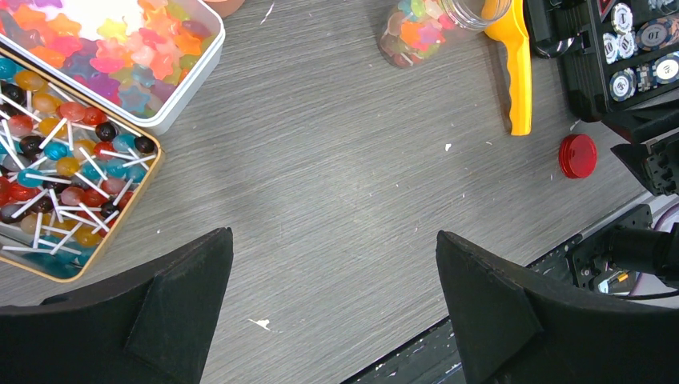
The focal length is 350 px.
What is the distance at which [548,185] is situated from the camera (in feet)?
1.568

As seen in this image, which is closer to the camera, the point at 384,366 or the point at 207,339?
the point at 207,339

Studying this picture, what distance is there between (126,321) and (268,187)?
25.7 cm

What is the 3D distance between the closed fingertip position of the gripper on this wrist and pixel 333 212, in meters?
0.206

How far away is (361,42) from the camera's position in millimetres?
362

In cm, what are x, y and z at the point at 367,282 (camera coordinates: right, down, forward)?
(3.0, 9.5, 37.2)

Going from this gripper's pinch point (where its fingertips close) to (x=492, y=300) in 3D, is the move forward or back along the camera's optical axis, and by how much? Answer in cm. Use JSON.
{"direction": "back", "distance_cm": 5.4}

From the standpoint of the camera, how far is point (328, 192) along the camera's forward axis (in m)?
0.352

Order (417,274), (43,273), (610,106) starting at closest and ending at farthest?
1. (43,273)
2. (417,274)
3. (610,106)

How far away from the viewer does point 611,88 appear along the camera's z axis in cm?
45.2

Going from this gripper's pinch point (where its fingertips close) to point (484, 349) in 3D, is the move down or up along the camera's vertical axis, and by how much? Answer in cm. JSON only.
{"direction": "down", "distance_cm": 2.8}

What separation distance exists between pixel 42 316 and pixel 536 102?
1.757ft

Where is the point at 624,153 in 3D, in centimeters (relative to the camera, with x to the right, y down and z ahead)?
(36.7, -5.3, 44.0)

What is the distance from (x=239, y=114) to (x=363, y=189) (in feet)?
0.474

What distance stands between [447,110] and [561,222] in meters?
0.250

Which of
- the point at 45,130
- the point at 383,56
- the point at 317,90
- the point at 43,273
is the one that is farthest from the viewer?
the point at 383,56

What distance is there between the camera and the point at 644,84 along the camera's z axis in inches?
18.66

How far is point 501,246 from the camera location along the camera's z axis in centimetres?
44.7

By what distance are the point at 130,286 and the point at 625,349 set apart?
100 mm

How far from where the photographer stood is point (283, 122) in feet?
1.091

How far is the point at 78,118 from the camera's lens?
0.254 metres

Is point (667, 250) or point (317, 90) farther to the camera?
point (667, 250)

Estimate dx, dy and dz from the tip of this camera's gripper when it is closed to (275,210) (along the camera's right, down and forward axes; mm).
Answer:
(-59, -3, 182)

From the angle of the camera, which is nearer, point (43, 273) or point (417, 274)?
point (43, 273)

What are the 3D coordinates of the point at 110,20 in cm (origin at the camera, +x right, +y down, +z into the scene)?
(-17.4, -13.3, 26.0)

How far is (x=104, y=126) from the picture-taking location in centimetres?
26.1

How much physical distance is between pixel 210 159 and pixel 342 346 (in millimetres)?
231
